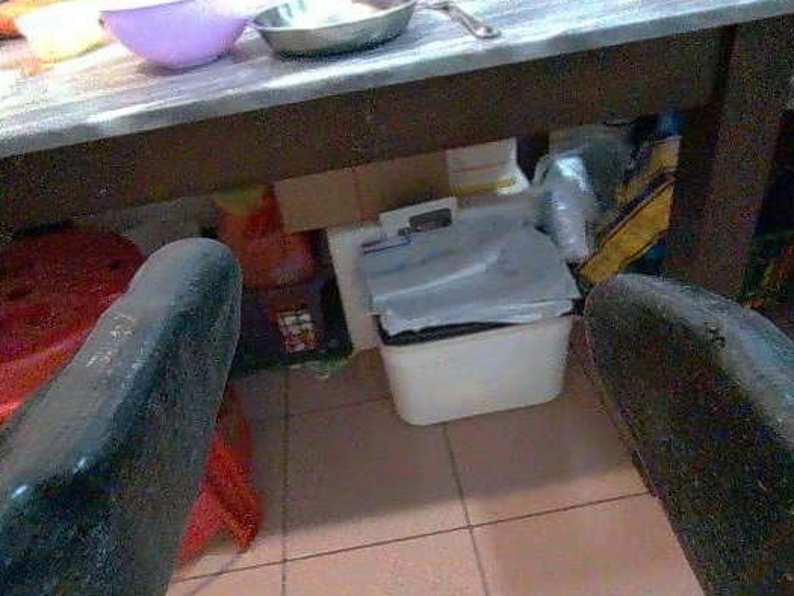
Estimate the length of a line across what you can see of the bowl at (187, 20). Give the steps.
Actual size ≈ 11.7 cm
Opposite edges: (114, 34), (250, 9)
Size in pixels = √((250 - 114)² + (34 - 9)²) = 138 px
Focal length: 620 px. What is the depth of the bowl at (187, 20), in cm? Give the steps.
Depth = focal length × actual size / size in pixels = 620 × 11.7 / 138 = 52.6 cm
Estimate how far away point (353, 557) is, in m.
0.90
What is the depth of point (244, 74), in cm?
50.7
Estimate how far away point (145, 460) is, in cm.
6.4
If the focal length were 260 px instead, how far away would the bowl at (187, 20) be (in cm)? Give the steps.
Depth = focal length × actual size / size in pixels = 260 × 11.7 / 138 = 22.0 cm
